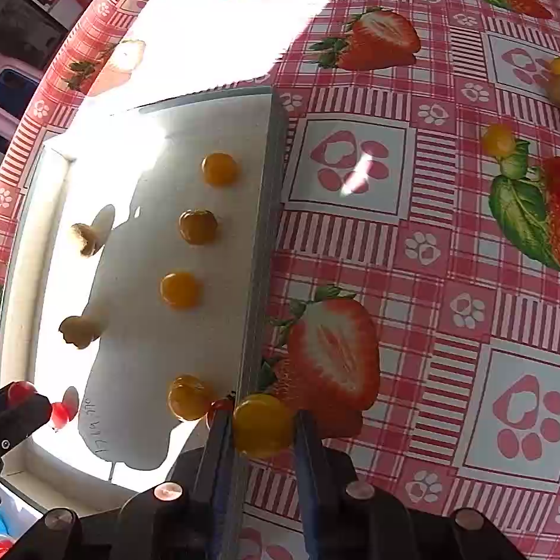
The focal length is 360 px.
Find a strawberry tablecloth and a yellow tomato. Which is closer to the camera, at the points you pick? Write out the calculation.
Strawberry tablecloth: pixel (537, 401), depth ≈ 14.7 cm
Yellow tomato: pixel (263, 423), depth ≈ 11.6 cm
Compare the depths: 11.6 < 14.7
Closer to the camera: yellow tomato
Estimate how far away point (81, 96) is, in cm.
27.4
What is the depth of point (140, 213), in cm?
23.4
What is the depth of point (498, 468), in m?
0.150
